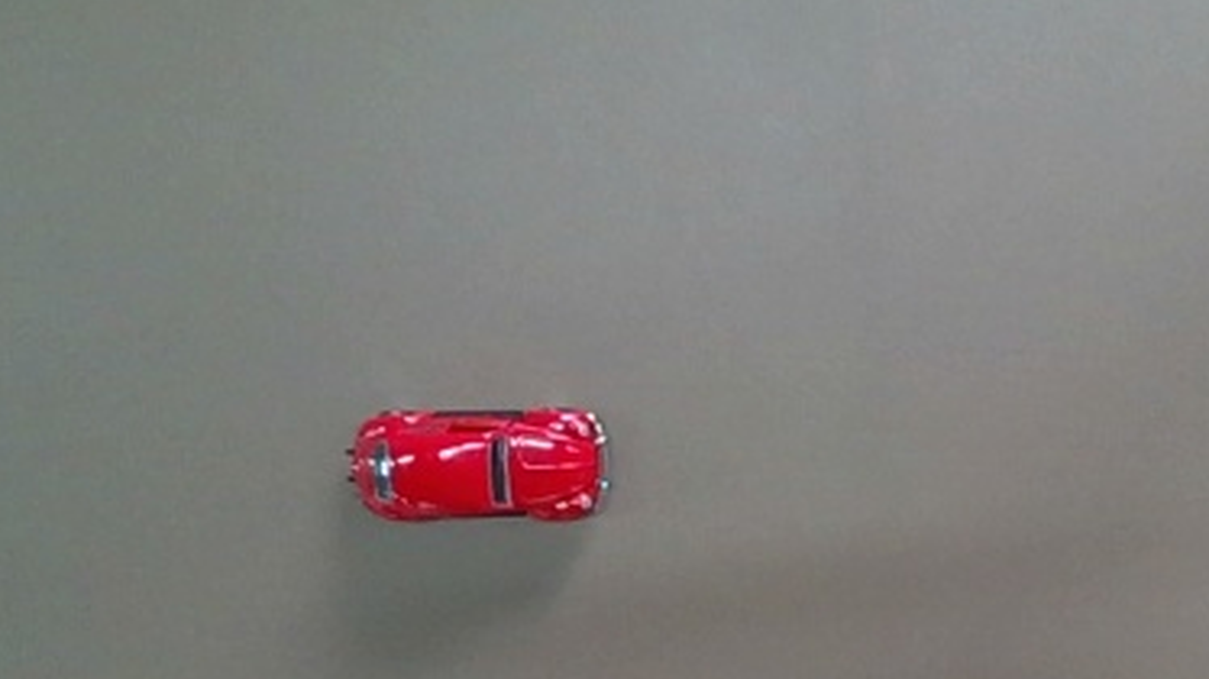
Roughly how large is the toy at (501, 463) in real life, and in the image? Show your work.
Real size ≈ 10.3 cm
Edges: (350, 463), (606, 463)
Size in the image = 606 - 350 = 256 px
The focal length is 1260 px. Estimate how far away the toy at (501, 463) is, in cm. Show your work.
Distance from the camera = focal length · real size / size in the image = 1260 · 10.3 / 256 = 50.7 cm
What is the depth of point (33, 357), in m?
0.543
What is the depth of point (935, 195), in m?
0.531
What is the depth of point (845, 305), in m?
0.539
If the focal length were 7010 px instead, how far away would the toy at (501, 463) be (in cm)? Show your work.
Distance from the camera = focal length · real size / size in the image = 7010 · 10.3 / 256 = 282.0 cm
